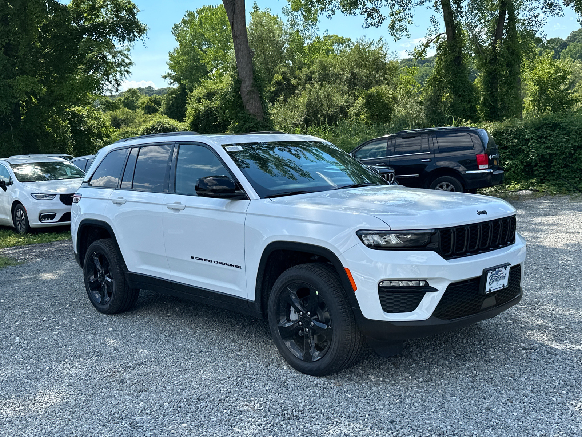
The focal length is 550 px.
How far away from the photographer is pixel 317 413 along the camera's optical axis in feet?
11.7

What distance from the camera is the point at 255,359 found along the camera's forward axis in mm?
4559

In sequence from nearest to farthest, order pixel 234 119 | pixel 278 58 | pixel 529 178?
pixel 529 178
pixel 234 119
pixel 278 58

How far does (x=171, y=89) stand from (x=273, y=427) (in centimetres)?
6953

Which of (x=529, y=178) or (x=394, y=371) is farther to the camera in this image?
(x=529, y=178)

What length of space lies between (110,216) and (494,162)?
945 centimetres

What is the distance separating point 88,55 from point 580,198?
19338 mm

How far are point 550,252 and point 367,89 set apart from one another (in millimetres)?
31089

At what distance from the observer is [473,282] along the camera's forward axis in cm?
384

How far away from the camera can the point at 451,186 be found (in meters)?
12.7

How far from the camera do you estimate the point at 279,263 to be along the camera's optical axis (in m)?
4.43

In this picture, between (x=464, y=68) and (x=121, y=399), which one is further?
(x=464, y=68)

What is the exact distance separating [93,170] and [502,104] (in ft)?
64.6

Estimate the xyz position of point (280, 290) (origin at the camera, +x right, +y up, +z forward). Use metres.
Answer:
(-0.08, -0.54, 4.18)

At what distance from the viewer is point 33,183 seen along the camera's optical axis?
12.7 m

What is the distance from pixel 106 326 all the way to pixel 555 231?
766cm

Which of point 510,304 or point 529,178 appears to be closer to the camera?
point 510,304

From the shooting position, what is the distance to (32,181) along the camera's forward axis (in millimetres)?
12914

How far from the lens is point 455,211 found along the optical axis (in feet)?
12.6

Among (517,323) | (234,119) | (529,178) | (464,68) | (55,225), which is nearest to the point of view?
(517,323)

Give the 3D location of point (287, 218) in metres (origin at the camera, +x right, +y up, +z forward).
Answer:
(-0.03, 0.00, 4.14)

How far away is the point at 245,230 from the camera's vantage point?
174 inches

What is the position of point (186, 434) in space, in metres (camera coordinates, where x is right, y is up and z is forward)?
(-0.64, -1.32, 3.38)
